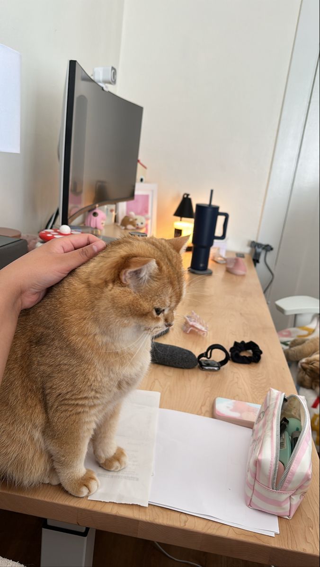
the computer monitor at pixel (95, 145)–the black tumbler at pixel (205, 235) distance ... 43 cm.
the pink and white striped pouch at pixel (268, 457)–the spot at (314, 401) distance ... 56 cm.
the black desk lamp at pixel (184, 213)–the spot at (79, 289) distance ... 114 cm.
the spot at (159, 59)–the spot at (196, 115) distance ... 23 cm.
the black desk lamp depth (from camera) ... 188 cm.
